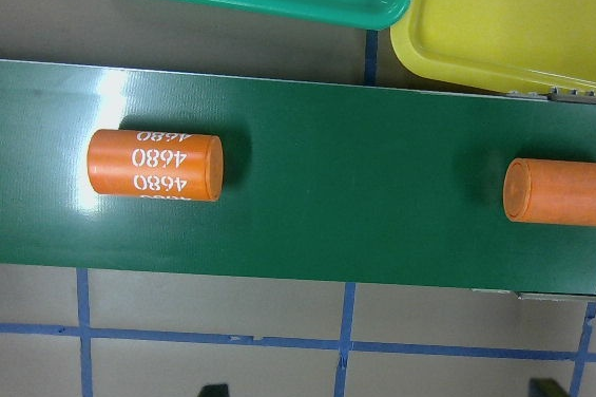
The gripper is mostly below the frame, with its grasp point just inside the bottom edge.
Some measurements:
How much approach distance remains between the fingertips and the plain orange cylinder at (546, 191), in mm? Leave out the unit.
187

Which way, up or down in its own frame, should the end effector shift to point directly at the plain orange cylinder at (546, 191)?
up

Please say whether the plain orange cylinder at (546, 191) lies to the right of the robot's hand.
Yes

